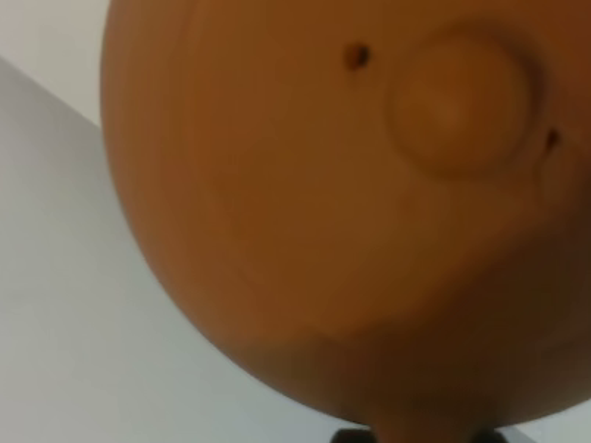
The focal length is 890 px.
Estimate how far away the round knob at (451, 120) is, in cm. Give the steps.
True size ≈ 1.4 cm
Endpoints: (419, 164), (506, 47)
Size in the image = √((506 − 419)² + (164 − 47)²) = 146 px
Depth = focal length × true size ÷ size in the image = 890 × 1.4 ÷ 146 = 8.5 cm
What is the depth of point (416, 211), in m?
0.093
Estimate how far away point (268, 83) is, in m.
0.092
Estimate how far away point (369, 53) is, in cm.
9.0
